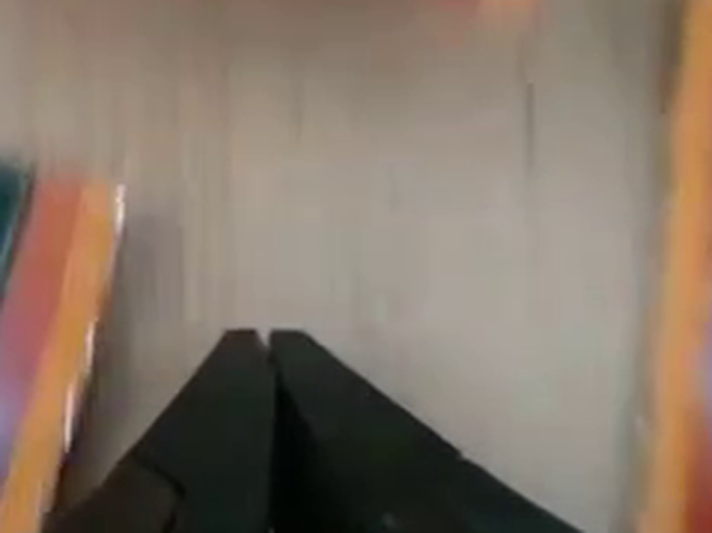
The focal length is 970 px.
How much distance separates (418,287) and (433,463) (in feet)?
0.139

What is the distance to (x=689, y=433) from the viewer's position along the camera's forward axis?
0.377 ft

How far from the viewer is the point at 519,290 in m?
0.120

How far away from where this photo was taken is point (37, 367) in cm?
10.8

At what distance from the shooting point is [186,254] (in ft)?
0.381

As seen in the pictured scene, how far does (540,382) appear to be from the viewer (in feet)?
0.388

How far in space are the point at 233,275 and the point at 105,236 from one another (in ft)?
0.053

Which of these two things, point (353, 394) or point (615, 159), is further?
point (615, 159)

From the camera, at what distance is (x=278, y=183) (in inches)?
4.67

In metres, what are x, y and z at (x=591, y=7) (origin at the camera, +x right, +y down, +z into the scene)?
(0.028, -0.032, 0.126)

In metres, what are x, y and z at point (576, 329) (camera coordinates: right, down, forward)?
(0.025, 0.007, 0.120)

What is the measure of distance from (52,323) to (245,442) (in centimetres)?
4.0

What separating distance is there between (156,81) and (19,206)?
0.023m

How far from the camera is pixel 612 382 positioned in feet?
0.391

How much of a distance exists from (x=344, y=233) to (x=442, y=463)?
45 mm

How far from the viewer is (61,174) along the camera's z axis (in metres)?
0.113

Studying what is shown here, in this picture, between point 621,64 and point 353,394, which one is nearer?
point 353,394

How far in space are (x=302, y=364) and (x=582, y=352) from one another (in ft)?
0.121

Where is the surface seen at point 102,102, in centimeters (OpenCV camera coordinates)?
(-3.2, -2.1, 11.8)

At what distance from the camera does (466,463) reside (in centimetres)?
7.9

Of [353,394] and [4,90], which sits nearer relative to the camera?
[353,394]
